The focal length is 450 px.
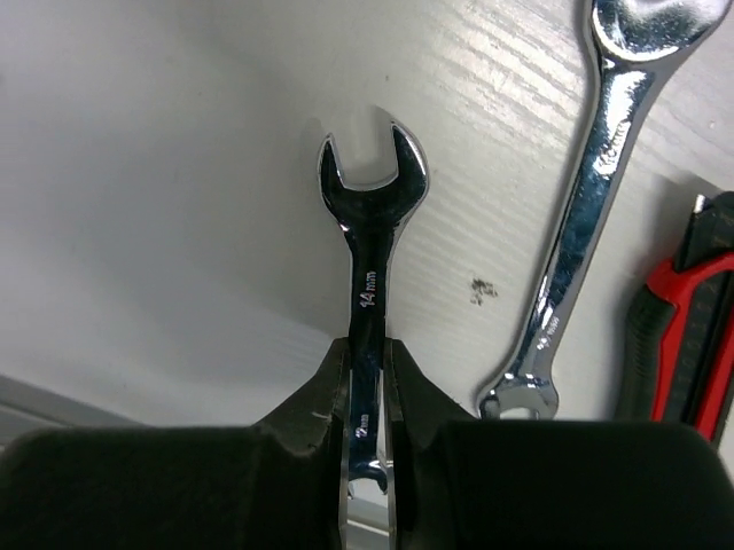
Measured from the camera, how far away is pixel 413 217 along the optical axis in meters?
0.132

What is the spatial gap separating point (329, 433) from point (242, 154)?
80 millimetres

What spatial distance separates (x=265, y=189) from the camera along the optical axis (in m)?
0.130

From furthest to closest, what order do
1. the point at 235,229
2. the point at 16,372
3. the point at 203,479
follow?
the point at 16,372, the point at 235,229, the point at 203,479

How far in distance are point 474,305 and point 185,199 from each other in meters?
0.095

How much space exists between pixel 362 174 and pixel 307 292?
0.043 metres

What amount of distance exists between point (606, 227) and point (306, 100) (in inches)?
3.66

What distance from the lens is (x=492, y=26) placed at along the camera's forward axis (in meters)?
0.108

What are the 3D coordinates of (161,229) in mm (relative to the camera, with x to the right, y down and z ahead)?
(-64, -15, 136)

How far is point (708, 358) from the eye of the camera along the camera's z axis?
140 mm

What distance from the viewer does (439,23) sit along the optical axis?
10.8 cm

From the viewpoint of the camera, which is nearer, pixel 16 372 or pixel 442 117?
pixel 442 117

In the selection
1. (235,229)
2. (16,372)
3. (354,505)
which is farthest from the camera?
(354,505)

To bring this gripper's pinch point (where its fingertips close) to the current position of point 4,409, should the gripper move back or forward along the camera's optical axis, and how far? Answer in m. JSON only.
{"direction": "forward", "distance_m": 0.030}

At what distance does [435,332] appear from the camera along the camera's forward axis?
15.3 cm

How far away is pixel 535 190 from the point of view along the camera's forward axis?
12.8 centimetres

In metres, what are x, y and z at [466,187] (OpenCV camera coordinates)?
(0.027, -0.026, 0.128)

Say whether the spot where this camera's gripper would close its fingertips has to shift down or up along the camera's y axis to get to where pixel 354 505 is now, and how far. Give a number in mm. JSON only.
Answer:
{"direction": "down", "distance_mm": 82}

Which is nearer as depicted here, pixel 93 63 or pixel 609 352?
pixel 93 63

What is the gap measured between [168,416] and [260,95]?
0.129 m

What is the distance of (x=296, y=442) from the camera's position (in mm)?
68

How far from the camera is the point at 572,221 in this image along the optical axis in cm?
13.0

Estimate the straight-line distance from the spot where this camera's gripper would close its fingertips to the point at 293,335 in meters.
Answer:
0.026

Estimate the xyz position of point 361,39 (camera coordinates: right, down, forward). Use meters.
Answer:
(-0.003, -0.059, 0.110)

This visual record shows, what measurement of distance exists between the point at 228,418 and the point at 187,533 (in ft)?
0.514

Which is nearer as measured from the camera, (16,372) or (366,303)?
(366,303)

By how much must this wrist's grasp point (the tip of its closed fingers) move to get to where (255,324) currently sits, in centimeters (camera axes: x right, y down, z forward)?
(-3.8, -0.7, 0.4)
